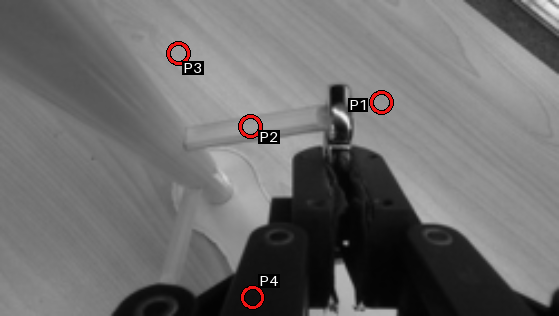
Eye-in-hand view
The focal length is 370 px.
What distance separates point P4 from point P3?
About 257 mm
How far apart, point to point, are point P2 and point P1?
About 203 mm
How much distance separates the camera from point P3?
About 283 mm
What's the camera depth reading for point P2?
About 90 mm
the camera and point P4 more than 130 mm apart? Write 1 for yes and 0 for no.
0
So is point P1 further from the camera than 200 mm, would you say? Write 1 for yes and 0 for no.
1
